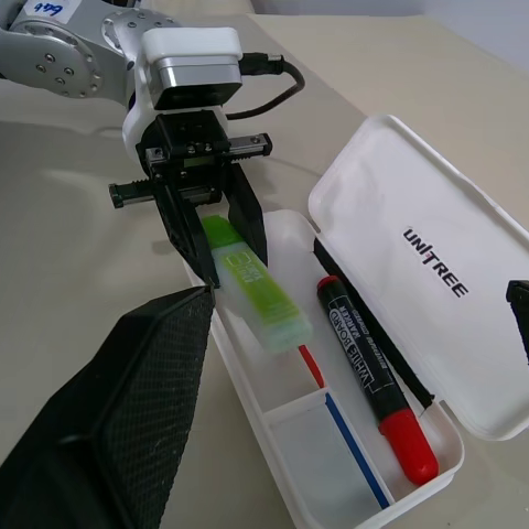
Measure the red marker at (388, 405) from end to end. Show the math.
Actual size ≈ 12.1 cm
Edges: (322, 280), (428, 481)
Apparent size = sqrt((428 - 322)^2 + (481 - 280)^2) = 227 px
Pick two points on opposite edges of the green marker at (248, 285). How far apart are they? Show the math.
Actual size ≈ 2.5 cm
Edges: (230, 300), (267, 270)
Apparent size = sqrt((267 - 230)^2 + (300 - 270)^2) = 48 px
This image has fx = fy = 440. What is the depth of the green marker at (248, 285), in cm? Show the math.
Distance = focal length * actual size / apparent size = 440 * 2.5 / 48 = 22.9 cm
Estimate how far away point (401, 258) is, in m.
0.268
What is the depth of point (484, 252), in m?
0.237
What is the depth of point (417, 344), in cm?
25.5
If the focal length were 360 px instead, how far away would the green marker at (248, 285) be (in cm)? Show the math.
Distance = focal length * actual size / apparent size = 360 * 2.5 / 48 = 18.8 cm
